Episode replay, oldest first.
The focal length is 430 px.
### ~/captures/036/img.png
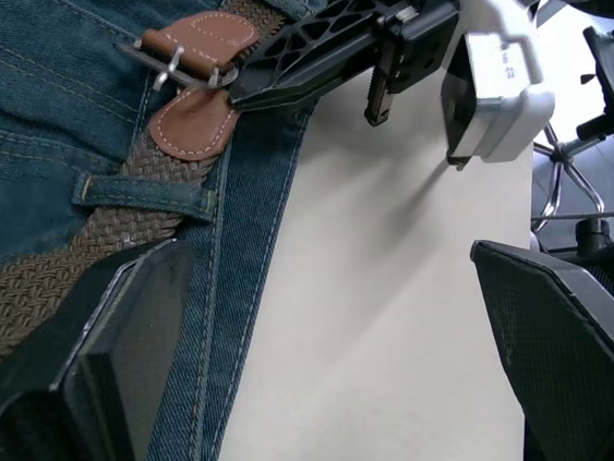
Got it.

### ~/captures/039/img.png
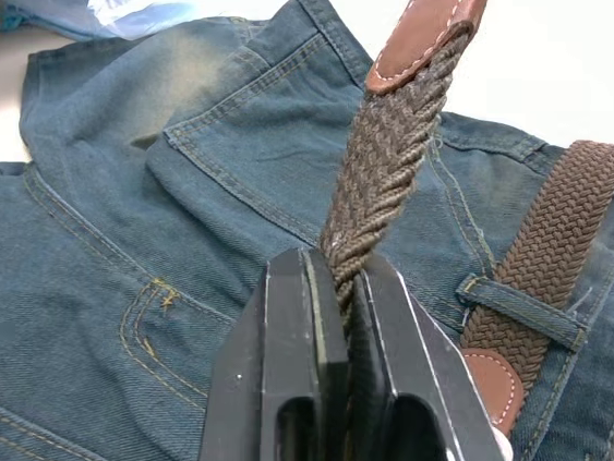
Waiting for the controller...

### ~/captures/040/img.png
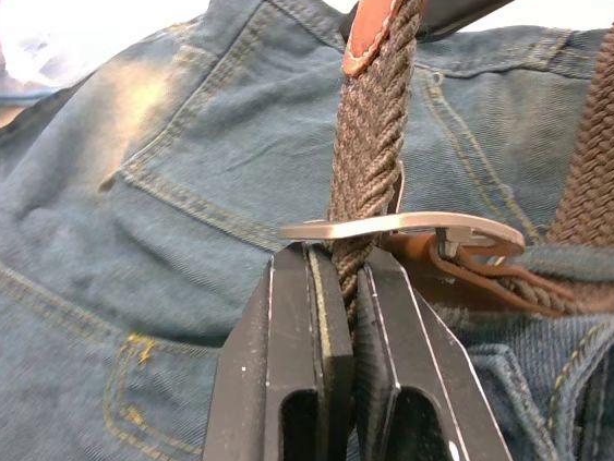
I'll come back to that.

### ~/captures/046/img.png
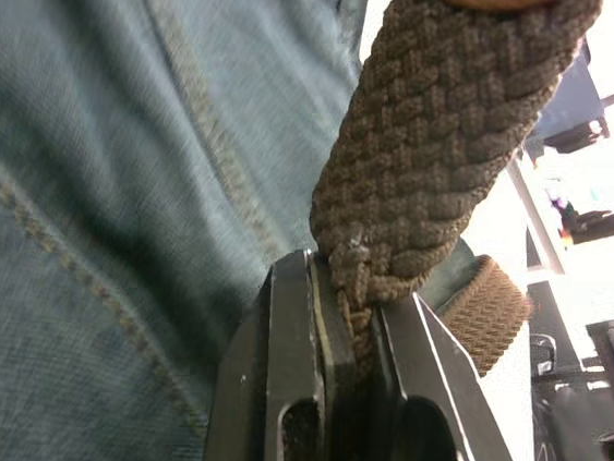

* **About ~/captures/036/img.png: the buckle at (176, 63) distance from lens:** 17.8 cm
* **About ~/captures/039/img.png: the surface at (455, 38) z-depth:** 8.9 cm
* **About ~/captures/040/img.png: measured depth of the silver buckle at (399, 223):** 7.4 cm
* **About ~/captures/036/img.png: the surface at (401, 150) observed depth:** 24.9 cm
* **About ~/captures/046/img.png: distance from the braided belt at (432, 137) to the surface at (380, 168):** 0.9 cm
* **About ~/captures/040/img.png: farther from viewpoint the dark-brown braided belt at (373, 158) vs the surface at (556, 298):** The surface at (556, 298)
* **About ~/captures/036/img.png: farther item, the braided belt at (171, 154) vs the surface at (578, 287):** The braided belt at (171, 154)
